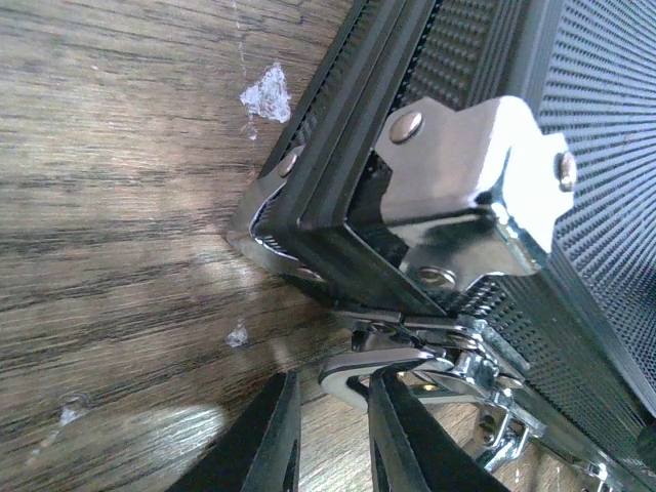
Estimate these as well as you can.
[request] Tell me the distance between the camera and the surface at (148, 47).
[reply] 8.1 centimetres, roughly.
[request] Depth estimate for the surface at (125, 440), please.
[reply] Close to 7.5 centimetres.
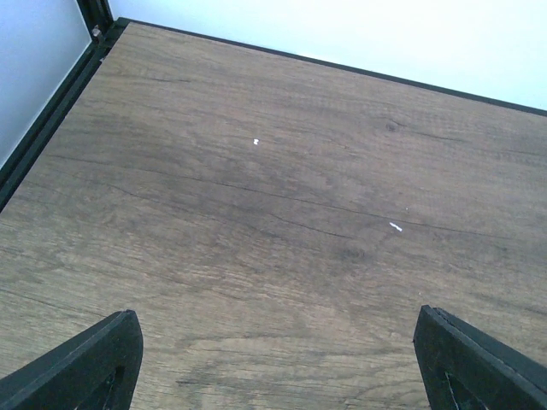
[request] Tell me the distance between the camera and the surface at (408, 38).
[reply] 44.9 centimetres, roughly.
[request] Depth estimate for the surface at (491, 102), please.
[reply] Close to 48.7 centimetres.
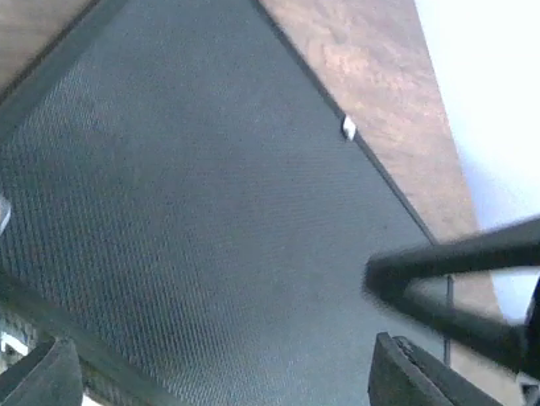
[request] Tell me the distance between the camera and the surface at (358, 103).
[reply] 48.0 centimetres, roughly.
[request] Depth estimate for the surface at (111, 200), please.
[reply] Close to 16.7 centimetres.
